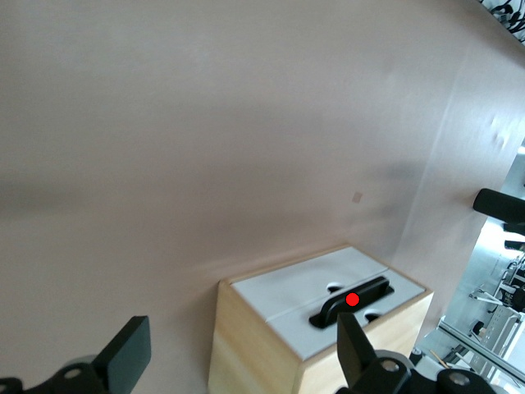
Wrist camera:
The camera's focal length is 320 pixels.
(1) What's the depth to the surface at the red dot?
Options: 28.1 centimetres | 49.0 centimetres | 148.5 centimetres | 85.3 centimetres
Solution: 49.0 centimetres
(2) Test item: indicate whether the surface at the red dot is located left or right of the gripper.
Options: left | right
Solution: right
